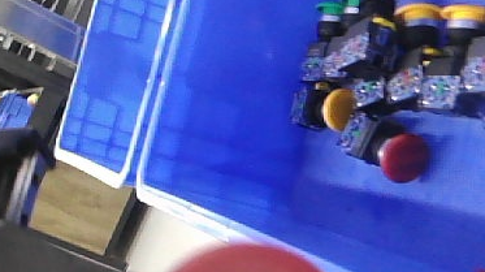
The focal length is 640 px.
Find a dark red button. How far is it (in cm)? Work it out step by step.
Pixel: (406, 152)
Endpoints: (380, 166), (429, 150)
Span in pixels = sqrt((429 - 380)^2 + (166 - 150)^2) = 52 px
Physical span ≈ 4.0 cm
Depth = focal length * physical span / span in pixels = 640 * 4.0 / 52 = 49.2 cm
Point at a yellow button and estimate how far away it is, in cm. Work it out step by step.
Pixel: (340, 104)
Endpoints: (338, 89), (338, 130)
Span in pixels = 130 - 89 = 41 px
Physical span ≈ 3.7 cm
Depth = focal length * physical span / span in pixels = 640 * 3.7 / 41 = 57.8 cm
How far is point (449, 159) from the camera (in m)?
0.472
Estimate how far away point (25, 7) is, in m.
1.048
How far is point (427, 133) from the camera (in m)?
0.499
